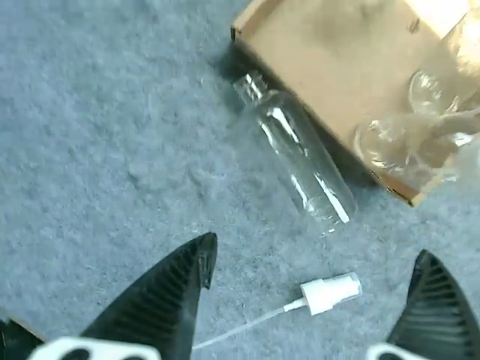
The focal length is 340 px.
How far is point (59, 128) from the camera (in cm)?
22.7
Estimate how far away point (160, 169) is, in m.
0.234
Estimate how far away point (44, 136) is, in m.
0.228
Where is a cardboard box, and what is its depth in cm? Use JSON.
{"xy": [347, 56], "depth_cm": 22.4}
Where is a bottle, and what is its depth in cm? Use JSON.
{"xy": [319, 191], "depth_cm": 24.1}
